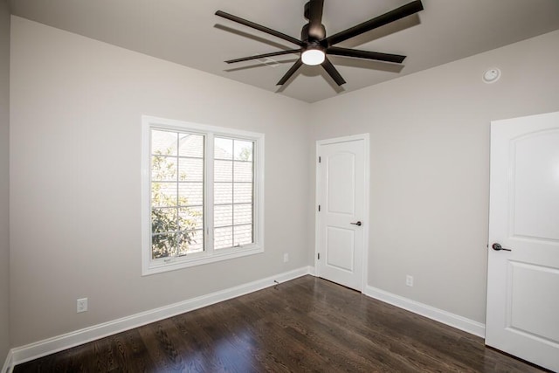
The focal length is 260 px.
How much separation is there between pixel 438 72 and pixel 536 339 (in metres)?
2.72

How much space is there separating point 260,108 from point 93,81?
6.45 feet

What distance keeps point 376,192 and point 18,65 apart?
12.7ft

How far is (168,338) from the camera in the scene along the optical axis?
2.53 meters

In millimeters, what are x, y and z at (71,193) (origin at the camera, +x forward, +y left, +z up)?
(2371, 1897, -64)

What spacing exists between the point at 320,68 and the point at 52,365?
384cm

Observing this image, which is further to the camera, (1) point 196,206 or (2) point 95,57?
(1) point 196,206

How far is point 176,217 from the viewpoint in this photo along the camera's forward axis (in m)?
3.05

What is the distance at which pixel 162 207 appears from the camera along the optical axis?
294cm

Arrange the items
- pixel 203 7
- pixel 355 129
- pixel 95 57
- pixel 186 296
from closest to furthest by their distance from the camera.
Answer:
pixel 203 7, pixel 95 57, pixel 186 296, pixel 355 129

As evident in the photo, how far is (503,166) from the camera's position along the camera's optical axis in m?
2.41

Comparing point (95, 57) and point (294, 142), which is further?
point (294, 142)

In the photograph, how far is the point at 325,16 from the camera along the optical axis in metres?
2.10

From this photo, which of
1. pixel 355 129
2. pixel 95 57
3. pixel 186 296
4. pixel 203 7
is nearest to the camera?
pixel 203 7

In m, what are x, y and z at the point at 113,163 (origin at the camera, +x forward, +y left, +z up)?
(2.59, 1.64, 0.23)

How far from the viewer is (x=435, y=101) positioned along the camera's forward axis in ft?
9.71

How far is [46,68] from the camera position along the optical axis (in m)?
2.26

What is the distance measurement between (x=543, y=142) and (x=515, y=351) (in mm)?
1848

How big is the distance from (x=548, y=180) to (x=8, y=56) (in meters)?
4.54

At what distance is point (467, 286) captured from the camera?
2713mm

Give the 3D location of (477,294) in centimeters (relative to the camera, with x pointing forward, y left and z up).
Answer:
(265, -201, -110)

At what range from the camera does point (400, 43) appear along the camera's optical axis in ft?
8.13

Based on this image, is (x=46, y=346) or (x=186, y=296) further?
(x=186, y=296)
